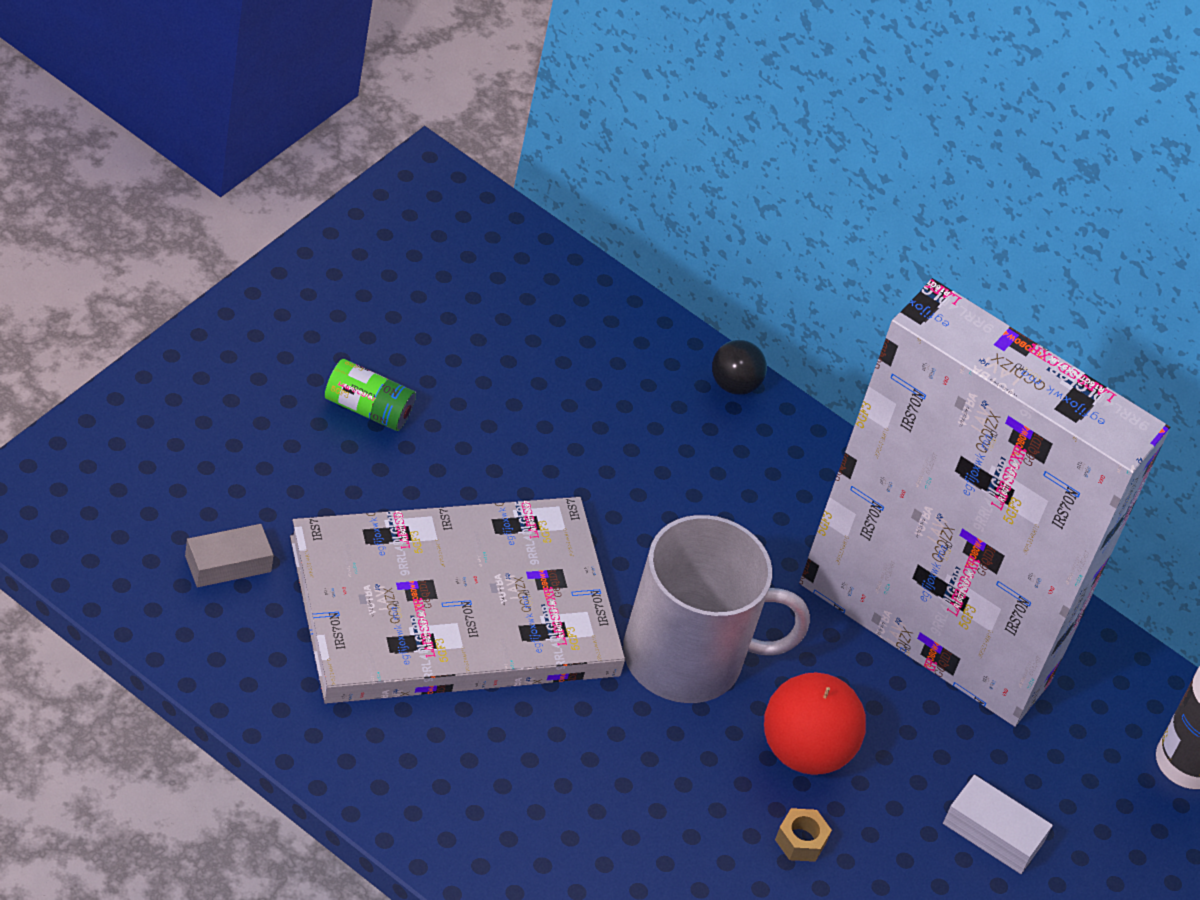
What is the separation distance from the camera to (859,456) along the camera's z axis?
233.1 centimetres

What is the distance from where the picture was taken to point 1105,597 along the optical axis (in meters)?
2.769

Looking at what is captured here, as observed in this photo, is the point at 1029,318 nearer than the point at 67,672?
Yes

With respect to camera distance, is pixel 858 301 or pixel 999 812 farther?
pixel 858 301

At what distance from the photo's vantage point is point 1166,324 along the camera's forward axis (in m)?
2.546

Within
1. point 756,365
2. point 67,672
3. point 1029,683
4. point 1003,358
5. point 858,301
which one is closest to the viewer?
point 1003,358

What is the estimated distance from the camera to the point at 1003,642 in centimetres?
235.8

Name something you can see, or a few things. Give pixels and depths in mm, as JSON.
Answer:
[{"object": "ball", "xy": [739, 367], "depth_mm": 2533}, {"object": "box", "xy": [979, 500], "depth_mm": 2283}]

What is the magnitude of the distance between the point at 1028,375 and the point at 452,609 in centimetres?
45.2

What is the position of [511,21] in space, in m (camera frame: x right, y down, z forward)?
(-0.111, -0.539, 4.141)

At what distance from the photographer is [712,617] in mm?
2291

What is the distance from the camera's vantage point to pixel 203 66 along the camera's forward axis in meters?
3.739

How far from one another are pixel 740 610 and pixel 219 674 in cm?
37.0

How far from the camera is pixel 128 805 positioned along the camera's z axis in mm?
3329

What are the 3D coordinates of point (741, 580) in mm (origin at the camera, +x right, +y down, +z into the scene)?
(102, 94, 2374)

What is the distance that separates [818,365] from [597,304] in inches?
11.97

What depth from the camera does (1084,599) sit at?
2.333m

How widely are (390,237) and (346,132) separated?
4.549ft
